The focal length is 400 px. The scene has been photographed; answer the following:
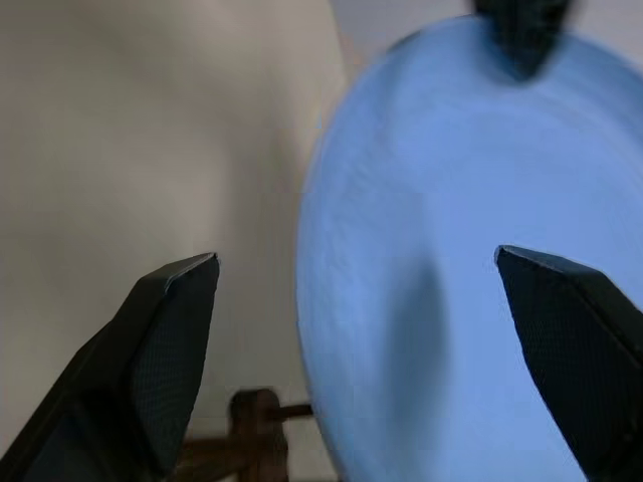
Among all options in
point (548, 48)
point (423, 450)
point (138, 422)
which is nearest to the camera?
point (138, 422)

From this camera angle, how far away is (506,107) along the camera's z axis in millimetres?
156

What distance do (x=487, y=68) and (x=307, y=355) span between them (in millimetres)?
125

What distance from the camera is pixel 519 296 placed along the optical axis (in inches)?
3.65

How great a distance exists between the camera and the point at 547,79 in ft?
0.513

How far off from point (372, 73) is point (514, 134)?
0.074 meters

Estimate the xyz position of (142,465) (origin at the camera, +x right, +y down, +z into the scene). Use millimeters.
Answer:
(-29, 38, 65)

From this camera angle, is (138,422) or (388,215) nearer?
(138,422)

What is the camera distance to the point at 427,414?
11.0cm

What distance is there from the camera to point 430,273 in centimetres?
12.5

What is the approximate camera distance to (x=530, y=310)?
0.088 metres

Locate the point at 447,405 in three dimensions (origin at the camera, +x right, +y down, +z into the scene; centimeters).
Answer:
(3.8, 4.8, 11.4)

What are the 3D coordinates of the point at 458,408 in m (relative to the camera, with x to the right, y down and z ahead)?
(0.042, 0.049, 0.115)

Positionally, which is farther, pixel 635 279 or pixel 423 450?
pixel 635 279

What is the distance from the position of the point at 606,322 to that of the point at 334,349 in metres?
0.055

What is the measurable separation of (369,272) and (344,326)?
0.019 metres

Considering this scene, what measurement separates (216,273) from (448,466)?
0.081 m

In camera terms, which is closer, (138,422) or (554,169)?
(138,422)

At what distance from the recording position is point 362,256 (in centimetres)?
11.2

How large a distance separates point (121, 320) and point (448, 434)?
0.093 m

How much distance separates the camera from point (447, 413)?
0.371 feet

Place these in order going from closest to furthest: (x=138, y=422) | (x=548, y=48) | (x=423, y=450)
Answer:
(x=138, y=422) < (x=423, y=450) < (x=548, y=48)

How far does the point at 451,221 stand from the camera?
5.38 inches
